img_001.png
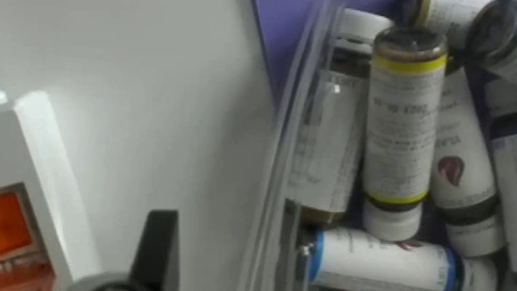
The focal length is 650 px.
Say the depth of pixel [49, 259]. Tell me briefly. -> Around 22.3 cm.
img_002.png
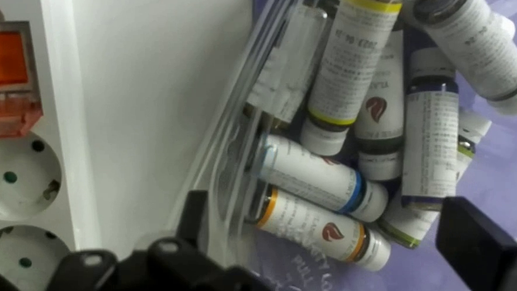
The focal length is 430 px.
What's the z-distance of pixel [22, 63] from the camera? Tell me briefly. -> Estimated at 16.4 cm.
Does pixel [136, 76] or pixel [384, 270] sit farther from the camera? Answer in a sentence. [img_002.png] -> Pixel [384, 270] is farther.
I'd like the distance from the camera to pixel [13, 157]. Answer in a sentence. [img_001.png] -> Its depth is about 20.9 cm.
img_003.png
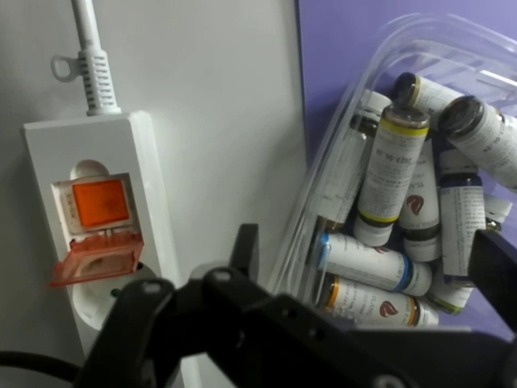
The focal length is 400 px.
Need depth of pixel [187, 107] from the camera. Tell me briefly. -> Looks like 21.9 cm.
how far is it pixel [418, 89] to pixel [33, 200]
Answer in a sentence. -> They're about 21.4 cm apart.
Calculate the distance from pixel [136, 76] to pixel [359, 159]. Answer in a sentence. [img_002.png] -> The distance is about 12.0 cm.
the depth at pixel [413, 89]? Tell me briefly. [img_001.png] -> Approximately 21.4 cm.
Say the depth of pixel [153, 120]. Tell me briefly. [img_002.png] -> Estimated at 21.3 cm.
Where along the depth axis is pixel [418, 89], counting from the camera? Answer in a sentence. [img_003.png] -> I'd estimate 20.4 cm.
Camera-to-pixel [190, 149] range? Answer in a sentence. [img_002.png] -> Its depth is about 21.9 cm.
